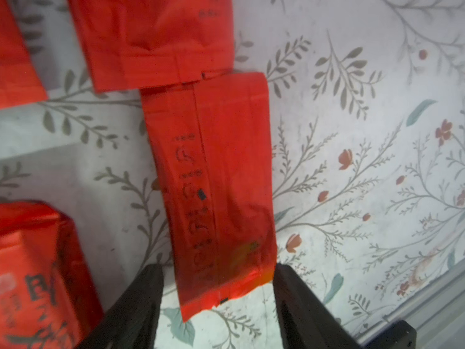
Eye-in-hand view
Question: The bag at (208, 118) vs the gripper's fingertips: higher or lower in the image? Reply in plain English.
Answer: In the image, the bag at (208, 118) appears higher than the gripper's fingertips.

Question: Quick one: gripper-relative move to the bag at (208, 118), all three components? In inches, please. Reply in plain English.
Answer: Should be 0.2 in to the left, 2.6 in up and 0.6 in forward.

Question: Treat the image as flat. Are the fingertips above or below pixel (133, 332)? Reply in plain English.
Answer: The fingertips appear above pixel (133, 332) in the image.

